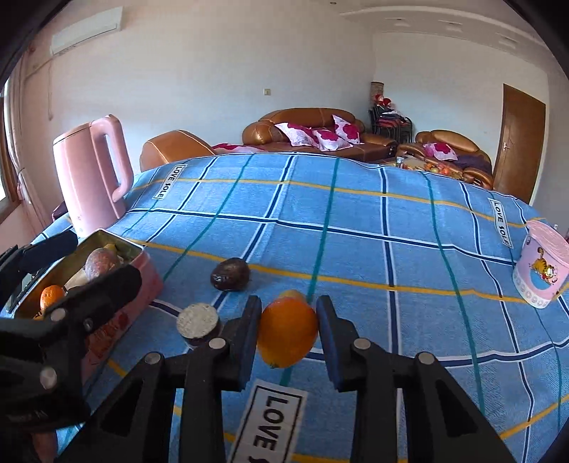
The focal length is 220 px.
camera distance: the spot at pixel x=419, y=137 less than the spot at pixel x=179, y=131?
Answer: No
Taking the spot at pixel x=244, y=360 as the closer one, how much farther is the spot at pixel x=416, y=221? Reply in plain English.
Answer: The spot at pixel x=416, y=221 is 7.5 in farther back.
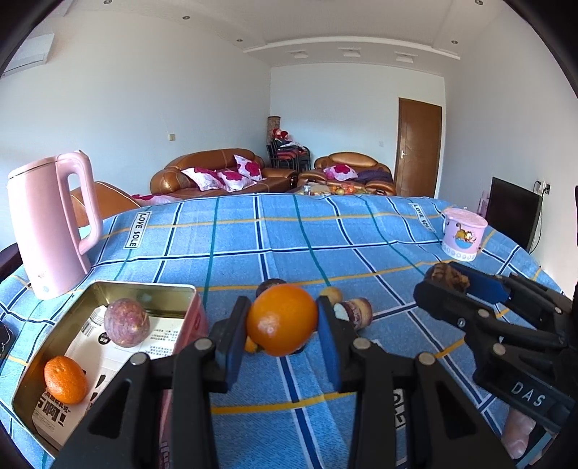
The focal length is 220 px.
camera distance: the spot at pixel x=137, y=147 less than the spot at pixel x=210, y=153?
Answer: Yes
Taking the spot at pixel x=216, y=385 as the closer one, how much farther is the spot at pixel x=211, y=227? Reply in plain English.
Answer: The spot at pixel x=211, y=227 is 12.1 in farther back.
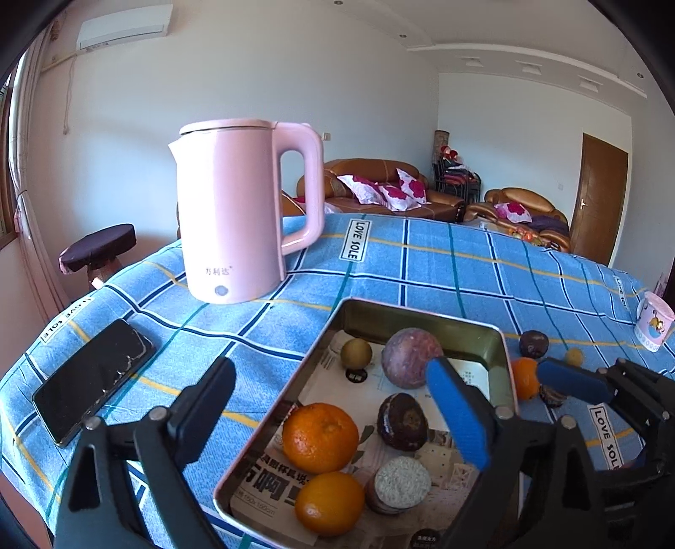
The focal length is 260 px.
camera distance: the spot at pixel x=192, y=364 less than the spot at pixel x=281, y=80?
Answer: Yes
